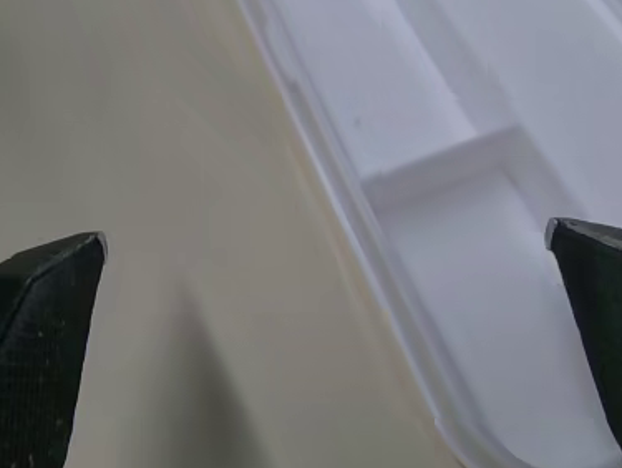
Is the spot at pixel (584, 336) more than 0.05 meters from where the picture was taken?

yes

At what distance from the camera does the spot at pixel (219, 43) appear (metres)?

Its depth is about 0.163 meters.

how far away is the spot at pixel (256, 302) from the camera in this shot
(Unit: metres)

I'd estimate 0.138 meters.

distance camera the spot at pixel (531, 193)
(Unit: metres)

I'd estimate 0.144 meters.

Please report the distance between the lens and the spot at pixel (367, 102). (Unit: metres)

I'd say 0.155 meters.

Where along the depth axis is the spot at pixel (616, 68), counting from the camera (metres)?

The depth is 0.157 meters.

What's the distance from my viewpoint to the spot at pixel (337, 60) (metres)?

0.160 meters.

